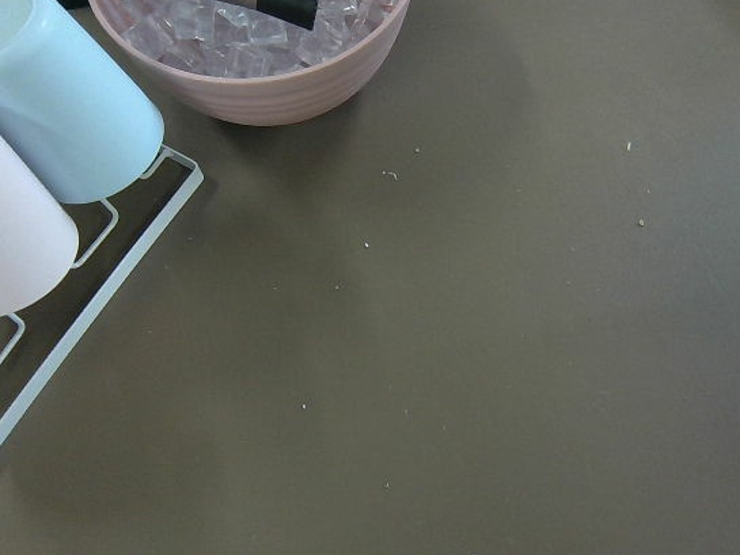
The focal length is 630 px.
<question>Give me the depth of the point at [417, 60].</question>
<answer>It's 46.8 centimetres away.</answer>
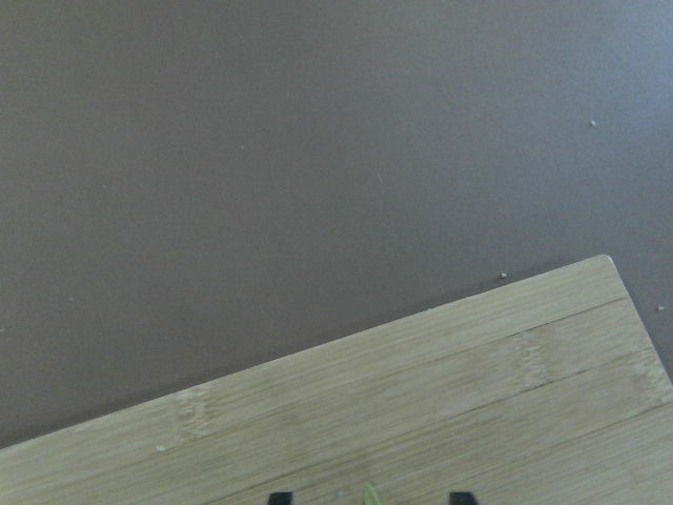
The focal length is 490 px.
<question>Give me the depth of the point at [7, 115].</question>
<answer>It's 23.6 centimetres away.</answer>
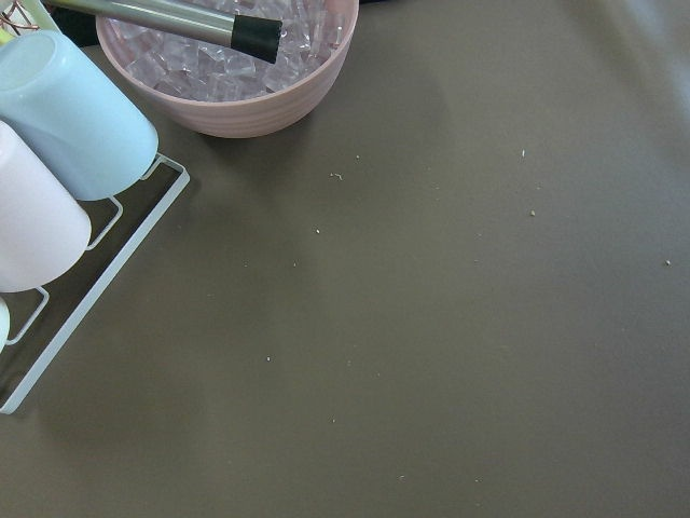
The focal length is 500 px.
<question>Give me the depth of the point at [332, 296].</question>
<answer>It's 39.4 centimetres away.</answer>
